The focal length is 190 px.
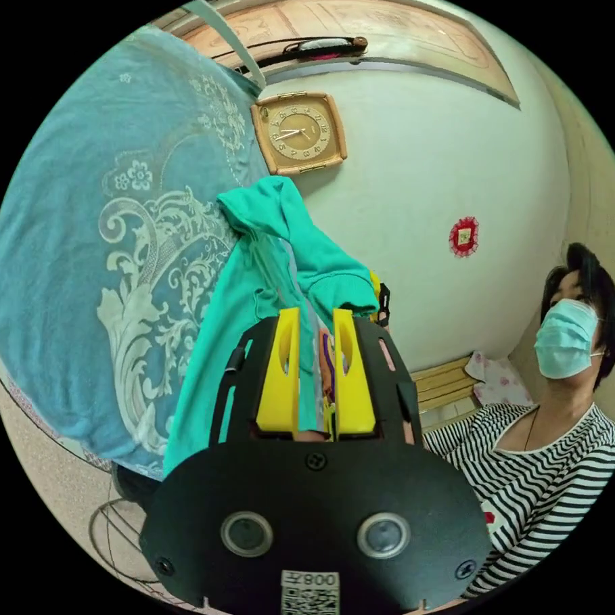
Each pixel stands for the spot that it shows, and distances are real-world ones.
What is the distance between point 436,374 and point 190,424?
8.628 ft

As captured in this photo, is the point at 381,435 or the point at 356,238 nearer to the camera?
the point at 381,435

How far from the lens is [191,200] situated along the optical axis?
0.262 meters

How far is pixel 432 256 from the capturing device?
1231mm

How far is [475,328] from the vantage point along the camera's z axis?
1.672 metres

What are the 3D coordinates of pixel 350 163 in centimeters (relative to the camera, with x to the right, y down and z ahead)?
(23.6, -82.7, 89.6)

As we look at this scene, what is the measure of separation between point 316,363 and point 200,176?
1.041 metres

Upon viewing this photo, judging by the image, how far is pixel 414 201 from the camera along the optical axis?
1006mm

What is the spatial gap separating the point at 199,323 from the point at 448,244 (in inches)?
63.37

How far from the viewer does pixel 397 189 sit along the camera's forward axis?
0.972 metres

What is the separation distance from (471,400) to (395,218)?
221.9 centimetres

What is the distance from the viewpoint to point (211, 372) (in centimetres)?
23.4

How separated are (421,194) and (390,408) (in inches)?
54.50

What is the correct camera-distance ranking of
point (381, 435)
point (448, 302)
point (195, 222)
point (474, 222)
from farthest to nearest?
point (448, 302) → point (474, 222) → point (195, 222) → point (381, 435)

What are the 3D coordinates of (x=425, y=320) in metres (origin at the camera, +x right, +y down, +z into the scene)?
(1.125, 0.113, 1.610)

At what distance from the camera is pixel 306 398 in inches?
26.83

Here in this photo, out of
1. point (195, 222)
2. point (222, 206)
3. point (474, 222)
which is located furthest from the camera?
point (474, 222)

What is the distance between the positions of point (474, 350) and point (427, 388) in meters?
0.889

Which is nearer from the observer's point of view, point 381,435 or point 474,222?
point 381,435

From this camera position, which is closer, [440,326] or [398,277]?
[398,277]

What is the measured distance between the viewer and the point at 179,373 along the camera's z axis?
7.35 inches

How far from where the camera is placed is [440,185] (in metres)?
0.917

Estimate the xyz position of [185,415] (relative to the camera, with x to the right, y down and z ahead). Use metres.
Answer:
(-0.138, 0.117, 0.167)
